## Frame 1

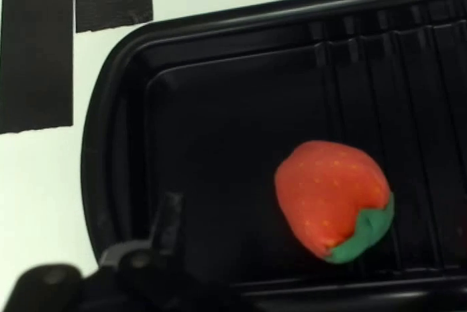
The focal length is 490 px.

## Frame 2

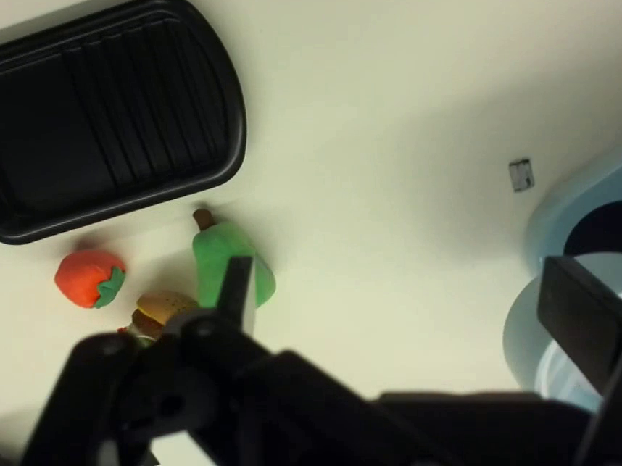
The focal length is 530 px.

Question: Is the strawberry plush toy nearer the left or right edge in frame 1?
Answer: right

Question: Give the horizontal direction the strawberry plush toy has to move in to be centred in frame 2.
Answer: right

